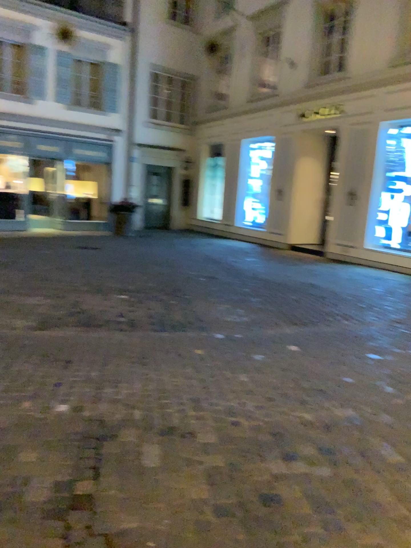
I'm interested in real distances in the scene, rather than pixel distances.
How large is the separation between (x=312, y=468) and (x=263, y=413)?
0.59 metres

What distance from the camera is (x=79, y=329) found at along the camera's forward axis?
4.28 metres

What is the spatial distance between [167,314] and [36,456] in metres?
2.80

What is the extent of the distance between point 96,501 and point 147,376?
1317 mm

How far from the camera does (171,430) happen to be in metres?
2.54

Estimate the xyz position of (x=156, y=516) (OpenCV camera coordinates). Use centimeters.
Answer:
(-20, 104, 190)

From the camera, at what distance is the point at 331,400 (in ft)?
9.96

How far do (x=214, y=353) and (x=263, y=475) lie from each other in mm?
1699

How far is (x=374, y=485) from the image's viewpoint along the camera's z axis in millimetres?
2152

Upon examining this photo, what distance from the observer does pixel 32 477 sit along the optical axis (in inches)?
82.0

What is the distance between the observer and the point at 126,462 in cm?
224

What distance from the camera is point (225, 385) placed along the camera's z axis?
10.5 ft

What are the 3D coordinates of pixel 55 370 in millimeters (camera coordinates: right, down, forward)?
(-1078, 741, 3293)

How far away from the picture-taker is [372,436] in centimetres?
259

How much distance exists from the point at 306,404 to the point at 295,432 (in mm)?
393

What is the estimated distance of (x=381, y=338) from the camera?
4.40 m

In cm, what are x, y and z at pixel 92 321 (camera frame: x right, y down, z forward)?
(-113, 53, 458)
